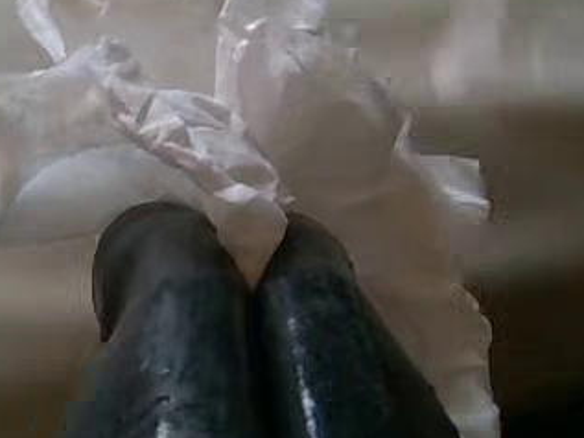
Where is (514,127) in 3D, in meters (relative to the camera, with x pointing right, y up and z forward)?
(0.075, 0.031, 0.259)

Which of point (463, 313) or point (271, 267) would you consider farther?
point (463, 313)

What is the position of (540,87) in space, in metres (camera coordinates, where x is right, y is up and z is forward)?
(0.085, 0.046, 0.266)

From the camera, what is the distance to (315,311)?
0.07 metres

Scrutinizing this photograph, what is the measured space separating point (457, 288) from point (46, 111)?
0.07 meters

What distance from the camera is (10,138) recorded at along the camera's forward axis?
9.5 cm

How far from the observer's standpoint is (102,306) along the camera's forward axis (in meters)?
0.08

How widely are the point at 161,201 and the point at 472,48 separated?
208mm

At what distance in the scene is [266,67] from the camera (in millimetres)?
100

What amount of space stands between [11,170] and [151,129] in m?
0.02

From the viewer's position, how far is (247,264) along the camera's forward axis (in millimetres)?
75

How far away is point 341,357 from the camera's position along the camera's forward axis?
0.200 ft

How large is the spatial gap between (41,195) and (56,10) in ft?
0.11

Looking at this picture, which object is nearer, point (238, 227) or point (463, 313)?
point (238, 227)

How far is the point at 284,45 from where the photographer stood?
0.10 metres

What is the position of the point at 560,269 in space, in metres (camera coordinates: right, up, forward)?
(0.089, -0.017, 0.257)

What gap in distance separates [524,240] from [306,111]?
17.1cm

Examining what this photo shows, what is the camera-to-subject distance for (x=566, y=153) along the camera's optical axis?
0.851ft

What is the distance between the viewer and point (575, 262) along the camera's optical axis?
0.849ft
